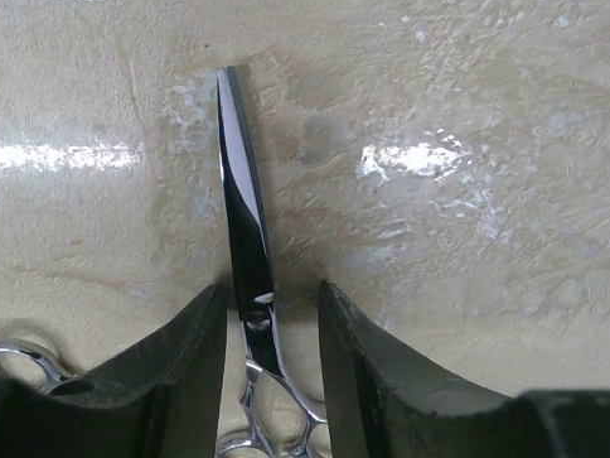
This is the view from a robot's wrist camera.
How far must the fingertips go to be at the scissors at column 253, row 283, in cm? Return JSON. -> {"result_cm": 0.9}
